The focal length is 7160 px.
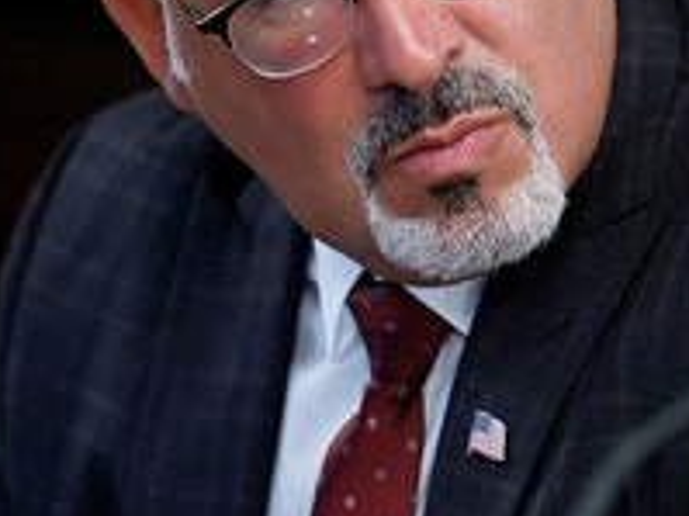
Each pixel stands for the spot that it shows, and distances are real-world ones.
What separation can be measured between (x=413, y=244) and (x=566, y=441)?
222 mm

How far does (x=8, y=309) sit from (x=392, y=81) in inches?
39.1

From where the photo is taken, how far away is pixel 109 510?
520cm

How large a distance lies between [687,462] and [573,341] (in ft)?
0.67

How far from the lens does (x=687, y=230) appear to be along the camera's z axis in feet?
15.4

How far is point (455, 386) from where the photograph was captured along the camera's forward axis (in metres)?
4.79

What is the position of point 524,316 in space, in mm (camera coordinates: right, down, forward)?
(120, 39, 4774)

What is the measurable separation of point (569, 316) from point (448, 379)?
0.18 metres

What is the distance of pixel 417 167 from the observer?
4.49m

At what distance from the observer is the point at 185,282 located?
5.22 m

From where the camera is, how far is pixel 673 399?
4638 mm

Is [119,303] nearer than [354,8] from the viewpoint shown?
No

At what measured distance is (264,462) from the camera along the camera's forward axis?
16.5 feet

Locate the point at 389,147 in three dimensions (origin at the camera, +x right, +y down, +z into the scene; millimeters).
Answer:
(28, -70, 4515)

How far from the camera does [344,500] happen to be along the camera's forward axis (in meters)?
4.91

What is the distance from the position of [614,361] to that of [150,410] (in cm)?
56

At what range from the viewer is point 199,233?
5.26m

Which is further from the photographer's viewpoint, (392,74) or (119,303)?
(119,303)

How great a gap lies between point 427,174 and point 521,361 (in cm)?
30

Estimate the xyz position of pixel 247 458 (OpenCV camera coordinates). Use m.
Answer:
(-0.07, 0.14, 5.01)
